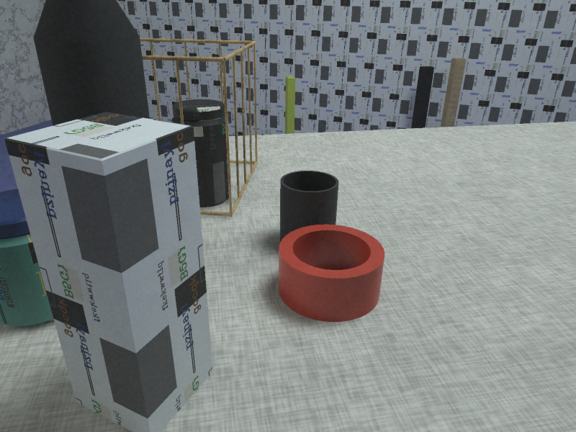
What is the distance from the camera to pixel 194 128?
0.572m

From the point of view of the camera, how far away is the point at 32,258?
37.0 cm

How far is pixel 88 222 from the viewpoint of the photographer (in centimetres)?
23.5

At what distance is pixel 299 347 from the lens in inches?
15.02

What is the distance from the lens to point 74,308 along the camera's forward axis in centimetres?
27.5

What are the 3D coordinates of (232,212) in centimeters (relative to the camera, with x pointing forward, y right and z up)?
(60.3, -7.5, 0.5)

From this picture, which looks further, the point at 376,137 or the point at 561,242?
the point at 376,137

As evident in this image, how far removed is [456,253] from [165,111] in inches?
154.89

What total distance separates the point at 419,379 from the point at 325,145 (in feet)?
1.985

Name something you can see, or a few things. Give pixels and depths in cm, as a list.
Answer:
- box (120, 260): 23.6 cm

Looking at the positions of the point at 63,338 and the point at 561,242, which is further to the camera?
the point at 561,242

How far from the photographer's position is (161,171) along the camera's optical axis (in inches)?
9.86

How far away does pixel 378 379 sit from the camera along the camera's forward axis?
1.152 ft

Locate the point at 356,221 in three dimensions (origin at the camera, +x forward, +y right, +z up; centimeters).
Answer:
(59.6, 9.0, -0.7)

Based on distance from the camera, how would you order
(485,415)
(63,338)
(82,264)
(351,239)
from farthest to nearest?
(351,239) > (485,415) > (63,338) > (82,264)

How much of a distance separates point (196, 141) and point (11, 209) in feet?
0.827

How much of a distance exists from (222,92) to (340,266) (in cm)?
39.7

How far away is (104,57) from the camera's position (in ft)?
1.234
